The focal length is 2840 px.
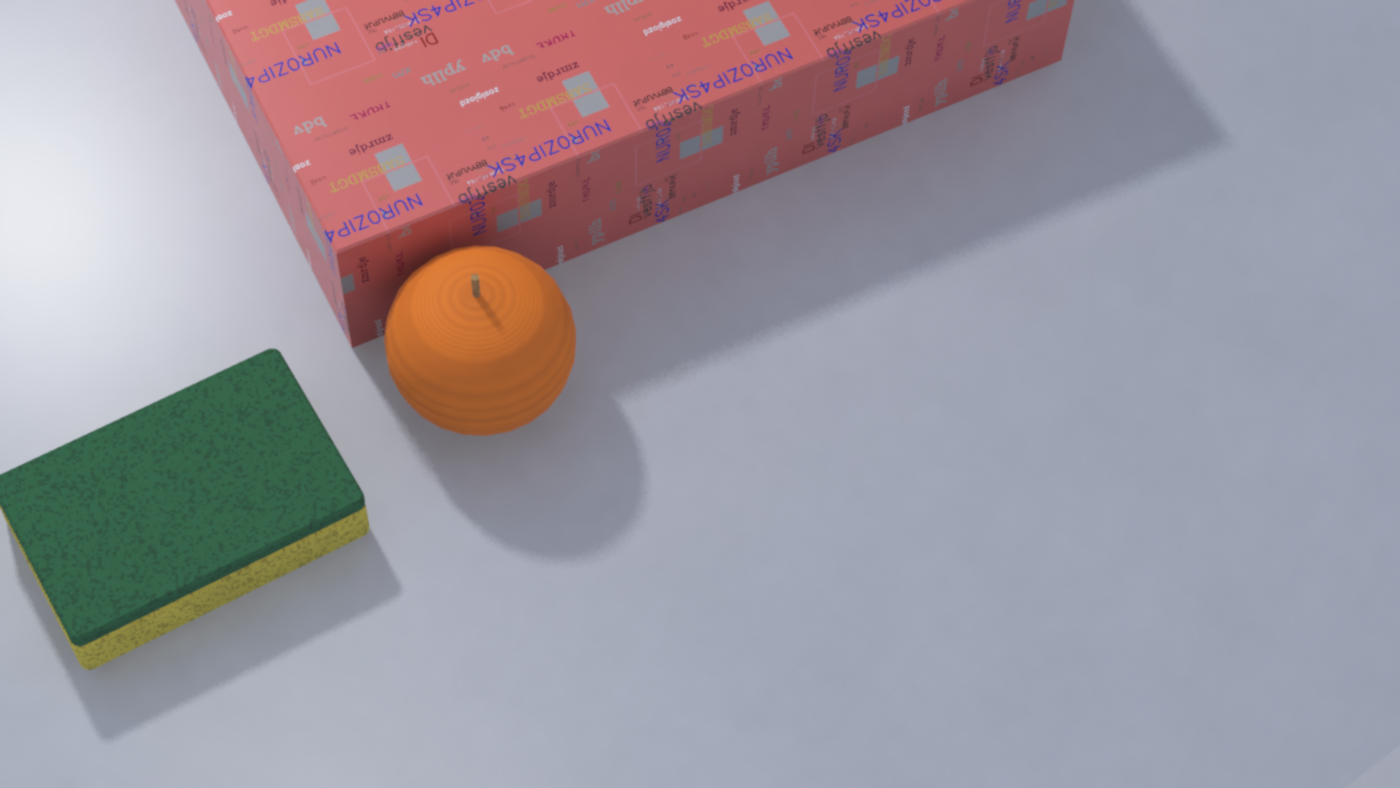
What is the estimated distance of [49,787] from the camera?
2.812 feet

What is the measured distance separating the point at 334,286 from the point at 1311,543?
12.78 inches

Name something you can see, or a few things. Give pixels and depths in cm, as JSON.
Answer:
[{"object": "sponge", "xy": [181, 507], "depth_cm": 87.8}]

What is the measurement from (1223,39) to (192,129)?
36.4 cm

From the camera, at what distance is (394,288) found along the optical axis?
0.92 meters

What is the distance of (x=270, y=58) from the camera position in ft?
3.02

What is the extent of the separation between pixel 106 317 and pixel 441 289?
0.424ft

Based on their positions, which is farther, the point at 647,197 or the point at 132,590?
the point at 647,197

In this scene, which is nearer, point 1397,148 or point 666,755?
point 666,755

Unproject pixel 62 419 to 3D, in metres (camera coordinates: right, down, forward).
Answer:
(-0.207, 0.008, 0.920)

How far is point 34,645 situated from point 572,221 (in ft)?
0.72

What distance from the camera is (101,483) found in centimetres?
88.2

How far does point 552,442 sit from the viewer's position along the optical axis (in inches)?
36.22

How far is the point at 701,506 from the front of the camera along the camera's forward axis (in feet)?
2.98

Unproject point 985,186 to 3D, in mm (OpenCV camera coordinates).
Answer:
(98, -71, 973)

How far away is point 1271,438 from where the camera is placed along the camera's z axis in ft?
3.04

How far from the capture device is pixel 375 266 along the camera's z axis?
2.957 feet
